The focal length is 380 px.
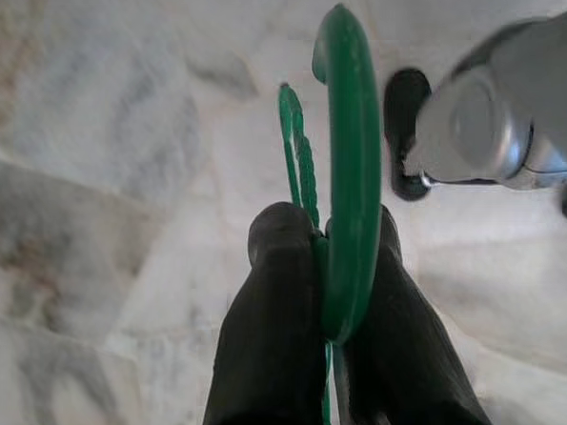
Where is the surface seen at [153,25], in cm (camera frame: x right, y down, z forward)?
(-20.6, -29.7, 60.6)

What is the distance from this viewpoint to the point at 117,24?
0.613 m

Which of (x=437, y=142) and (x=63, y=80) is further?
(x=63, y=80)

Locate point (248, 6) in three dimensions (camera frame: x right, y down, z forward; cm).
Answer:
(-5.4, -31.4, 57.9)

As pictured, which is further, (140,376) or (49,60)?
(140,376)

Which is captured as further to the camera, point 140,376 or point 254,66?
point 140,376

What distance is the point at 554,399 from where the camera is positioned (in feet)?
2.221

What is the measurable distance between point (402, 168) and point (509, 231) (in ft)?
0.713

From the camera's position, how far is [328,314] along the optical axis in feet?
0.203

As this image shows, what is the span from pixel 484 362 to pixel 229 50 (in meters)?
0.685

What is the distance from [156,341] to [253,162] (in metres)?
0.416

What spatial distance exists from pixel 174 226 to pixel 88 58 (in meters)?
0.314

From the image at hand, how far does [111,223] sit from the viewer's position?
0.707 m

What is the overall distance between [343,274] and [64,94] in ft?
2.424

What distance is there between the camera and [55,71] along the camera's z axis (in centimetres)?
64.5

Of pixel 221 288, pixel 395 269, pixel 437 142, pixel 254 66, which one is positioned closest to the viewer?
pixel 395 269

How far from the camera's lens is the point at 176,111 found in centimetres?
63.9

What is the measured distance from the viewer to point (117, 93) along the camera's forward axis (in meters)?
0.643

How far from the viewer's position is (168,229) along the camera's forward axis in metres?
0.696

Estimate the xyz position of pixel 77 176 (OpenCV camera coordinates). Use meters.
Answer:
(-0.370, -0.064, 0.691)

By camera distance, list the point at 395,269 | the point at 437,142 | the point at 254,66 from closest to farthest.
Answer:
the point at 395,269 → the point at 437,142 → the point at 254,66

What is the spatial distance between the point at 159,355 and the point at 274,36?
25.02 inches

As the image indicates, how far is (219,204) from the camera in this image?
670mm
